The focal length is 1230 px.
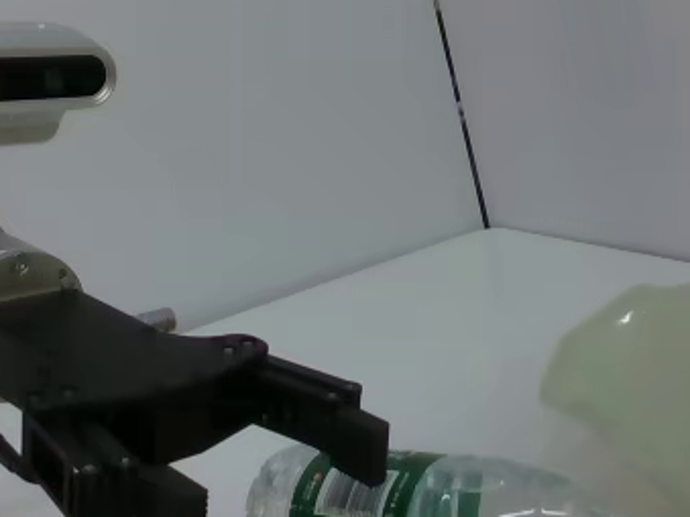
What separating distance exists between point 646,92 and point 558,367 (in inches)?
11.57

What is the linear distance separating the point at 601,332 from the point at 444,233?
450mm

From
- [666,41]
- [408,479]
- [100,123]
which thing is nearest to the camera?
[408,479]

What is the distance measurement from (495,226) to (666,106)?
0.850 ft

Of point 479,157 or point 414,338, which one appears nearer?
point 414,338

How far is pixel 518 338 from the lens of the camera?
2.488 ft

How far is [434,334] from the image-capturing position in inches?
31.62

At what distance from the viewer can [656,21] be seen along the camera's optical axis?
77.2cm

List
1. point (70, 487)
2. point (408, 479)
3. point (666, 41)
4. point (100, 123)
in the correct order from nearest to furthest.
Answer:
point (70, 487) < point (408, 479) < point (666, 41) < point (100, 123)

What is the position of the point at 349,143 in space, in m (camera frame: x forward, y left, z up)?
(0.977, -0.003, 0.092)

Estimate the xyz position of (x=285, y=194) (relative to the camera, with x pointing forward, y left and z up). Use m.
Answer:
(0.965, 0.046, 0.050)

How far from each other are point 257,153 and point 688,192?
32.7 centimetres

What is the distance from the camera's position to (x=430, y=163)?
3.304ft

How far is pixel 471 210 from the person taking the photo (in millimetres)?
1028

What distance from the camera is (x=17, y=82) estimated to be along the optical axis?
0.425m

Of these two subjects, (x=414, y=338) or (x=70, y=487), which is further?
(x=414, y=338)

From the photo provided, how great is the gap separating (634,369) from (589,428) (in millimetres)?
52

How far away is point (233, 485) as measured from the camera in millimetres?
645

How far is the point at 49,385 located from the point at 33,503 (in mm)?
339

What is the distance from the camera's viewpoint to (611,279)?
0.824m

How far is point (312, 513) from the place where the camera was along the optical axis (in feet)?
1.526

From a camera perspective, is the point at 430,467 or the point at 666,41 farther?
the point at 666,41

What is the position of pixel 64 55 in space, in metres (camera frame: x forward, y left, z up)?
(0.433, 0.100, 0.072)
